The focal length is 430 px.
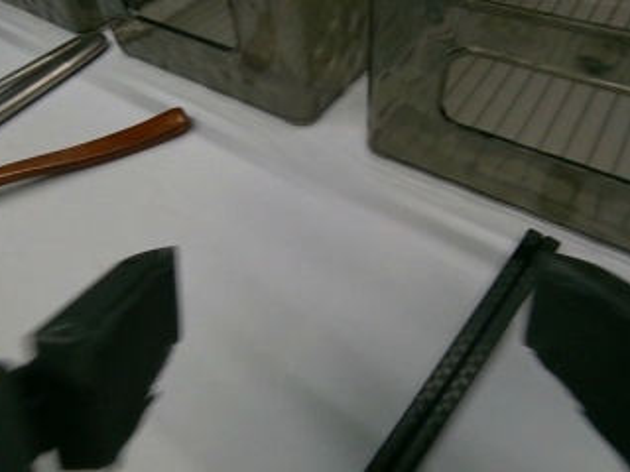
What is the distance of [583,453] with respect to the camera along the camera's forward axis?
0.120m

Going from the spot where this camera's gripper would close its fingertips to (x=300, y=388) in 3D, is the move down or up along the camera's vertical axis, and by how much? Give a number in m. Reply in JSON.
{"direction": "down", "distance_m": 0.043}

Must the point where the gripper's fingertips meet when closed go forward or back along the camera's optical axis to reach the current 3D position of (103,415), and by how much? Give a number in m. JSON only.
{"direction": "back", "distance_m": 0.051}

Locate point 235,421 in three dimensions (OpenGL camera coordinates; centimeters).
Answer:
(-2.5, -5.9, -13.4)

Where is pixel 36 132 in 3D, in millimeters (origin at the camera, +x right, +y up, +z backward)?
(-150, 56, -227)

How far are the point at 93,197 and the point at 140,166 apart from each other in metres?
0.026

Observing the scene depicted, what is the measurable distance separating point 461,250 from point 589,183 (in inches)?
1.90

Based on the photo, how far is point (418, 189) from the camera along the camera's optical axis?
0.183 metres

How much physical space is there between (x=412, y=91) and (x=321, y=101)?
6.0 centimetres

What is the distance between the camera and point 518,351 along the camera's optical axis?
0.138 meters

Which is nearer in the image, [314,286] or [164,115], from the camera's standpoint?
[314,286]

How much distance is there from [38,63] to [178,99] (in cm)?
10.3

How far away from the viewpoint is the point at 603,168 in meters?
0.144

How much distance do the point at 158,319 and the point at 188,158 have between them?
141 mm

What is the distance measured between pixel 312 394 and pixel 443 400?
0.041 m

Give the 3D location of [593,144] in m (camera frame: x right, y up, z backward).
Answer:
(0.096, 0.032, -0.148)

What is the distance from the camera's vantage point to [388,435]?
128 mm

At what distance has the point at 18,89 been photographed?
0.246 m

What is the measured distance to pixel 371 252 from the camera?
16.6 centimetres

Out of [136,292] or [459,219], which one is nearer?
[136,292]

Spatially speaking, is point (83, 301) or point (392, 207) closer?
point (83, 301)

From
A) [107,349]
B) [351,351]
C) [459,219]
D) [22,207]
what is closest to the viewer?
[107,349]

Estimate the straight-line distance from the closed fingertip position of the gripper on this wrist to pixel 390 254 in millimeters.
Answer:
56

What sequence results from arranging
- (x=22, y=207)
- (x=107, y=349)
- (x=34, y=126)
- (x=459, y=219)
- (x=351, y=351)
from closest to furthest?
(x=107, y=349)
(x=351, y=351)
(x=459, y=219)
(x=22, y=207)
(x=34, y=126)

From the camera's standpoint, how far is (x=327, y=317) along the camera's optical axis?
5.97 inches

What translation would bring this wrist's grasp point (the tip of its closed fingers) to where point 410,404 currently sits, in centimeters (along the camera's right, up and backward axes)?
(2.2, -4.6, -2.0)

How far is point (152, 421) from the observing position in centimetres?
13.6
